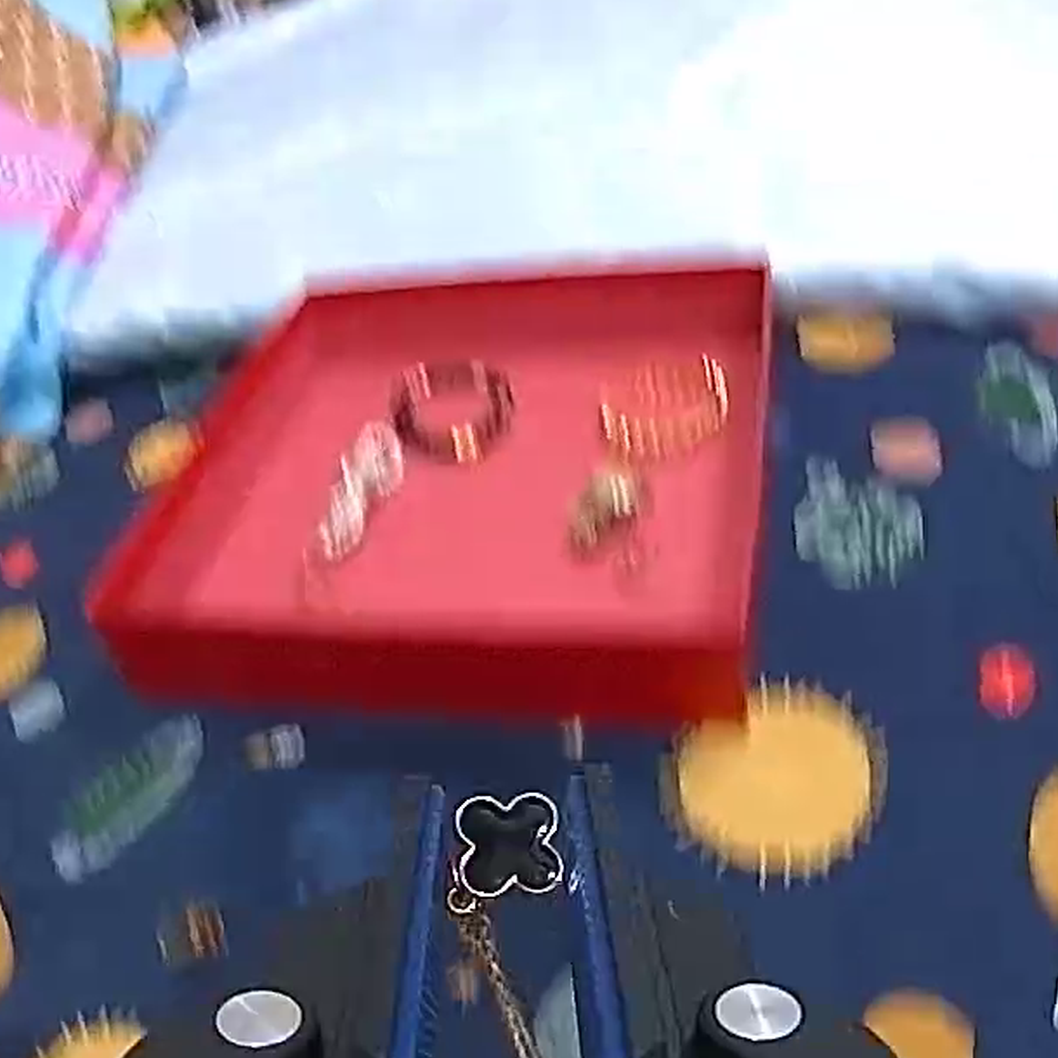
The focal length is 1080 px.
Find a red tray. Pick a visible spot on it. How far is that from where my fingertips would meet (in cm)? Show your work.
Where the fingertips would meet: at (515, 844), depth ≈ 12.9 cm
Red tray: at (592, 653), depth ≈ 32.9 cm
Ahead = object depth - fingertip depth = 32.9 - 12.9 = 20.0 cm
Right of the fingertips ≈ 2.5 cm
Down from the fingertips ≈ -0.4 cm
Straight-line distance = √(ahead² + right² + down²) = √(20.0² + 2.5² + (-0.4)²) = 20.2 cm
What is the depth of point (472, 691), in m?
0.358
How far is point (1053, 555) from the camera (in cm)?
37.1
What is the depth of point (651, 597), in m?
0.399
